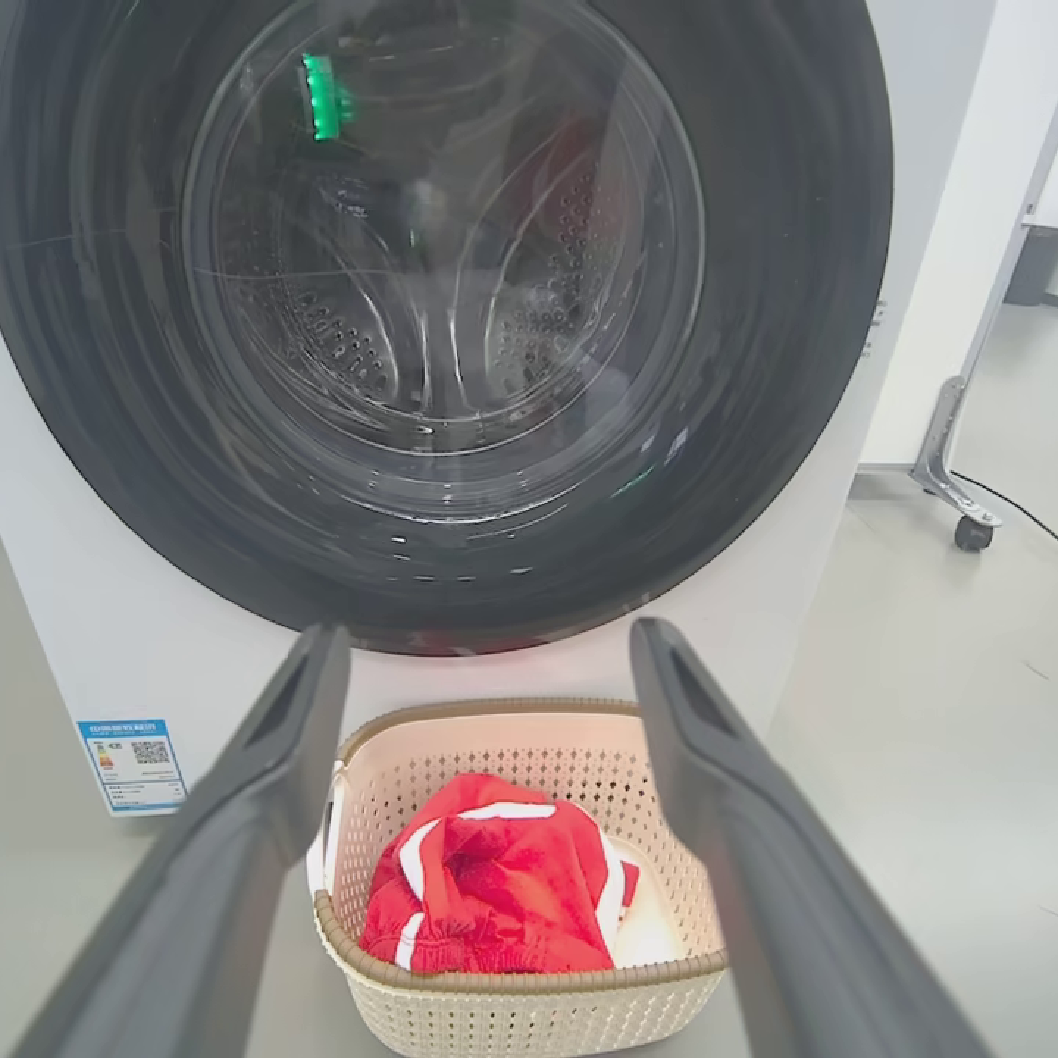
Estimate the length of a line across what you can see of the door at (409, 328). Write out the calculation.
True size ~ 46.0 cm
Edge pixels: (0, 328), (867, 328)
Size in pixels = 867 - 0 = 867 px
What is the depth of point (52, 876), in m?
0.56
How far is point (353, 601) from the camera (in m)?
0.45
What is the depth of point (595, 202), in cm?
42.0
